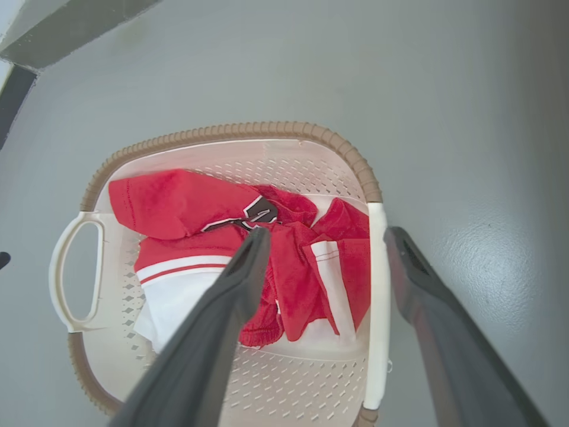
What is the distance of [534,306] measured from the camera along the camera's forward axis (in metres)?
0.217

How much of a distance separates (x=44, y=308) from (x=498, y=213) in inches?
29.37

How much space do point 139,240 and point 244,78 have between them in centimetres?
25.6

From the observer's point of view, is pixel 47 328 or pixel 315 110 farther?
pixel 47 328

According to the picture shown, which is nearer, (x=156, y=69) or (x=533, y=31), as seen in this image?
(x=533, y=31)

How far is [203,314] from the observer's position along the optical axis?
7.3 cm

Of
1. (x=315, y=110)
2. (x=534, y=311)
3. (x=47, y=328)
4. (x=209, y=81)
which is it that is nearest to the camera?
(x=534, y=311)

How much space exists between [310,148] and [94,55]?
2.124ft

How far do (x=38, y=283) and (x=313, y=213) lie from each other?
608 millimetres

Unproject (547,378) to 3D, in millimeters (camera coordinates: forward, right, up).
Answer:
(206, 213, -134)

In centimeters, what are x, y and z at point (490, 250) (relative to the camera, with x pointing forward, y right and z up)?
(23.8, 18.3, -3.3)

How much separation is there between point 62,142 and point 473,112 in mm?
746

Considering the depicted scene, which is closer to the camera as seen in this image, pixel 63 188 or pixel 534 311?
pixel 534 311

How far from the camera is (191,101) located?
461mm

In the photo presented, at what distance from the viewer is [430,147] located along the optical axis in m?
0.277

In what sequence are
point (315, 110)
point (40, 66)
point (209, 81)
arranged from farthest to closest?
point (40, 66), point (209, 81), point (315, 110)

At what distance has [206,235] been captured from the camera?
0.292 metres

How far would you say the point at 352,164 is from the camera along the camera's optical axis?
17.5 centimetres

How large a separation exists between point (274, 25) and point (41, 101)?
642 mm

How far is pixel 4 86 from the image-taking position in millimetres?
685

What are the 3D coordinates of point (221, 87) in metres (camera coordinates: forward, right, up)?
(0.434, -0.090, 0.184)

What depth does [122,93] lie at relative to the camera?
0.555m

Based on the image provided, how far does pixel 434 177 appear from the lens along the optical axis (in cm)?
27.0
